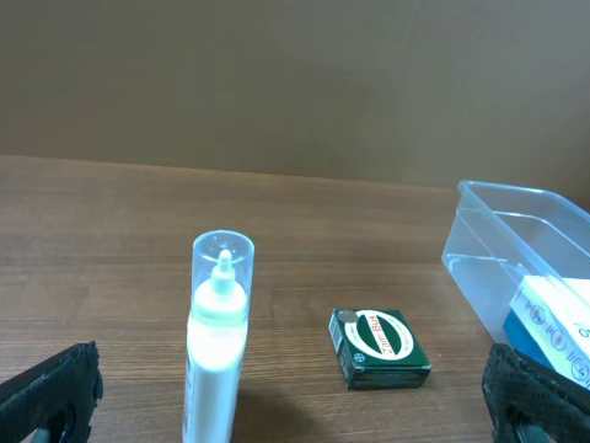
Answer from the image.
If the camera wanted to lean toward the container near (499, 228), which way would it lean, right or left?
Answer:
right
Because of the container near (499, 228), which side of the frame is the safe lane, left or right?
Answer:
left
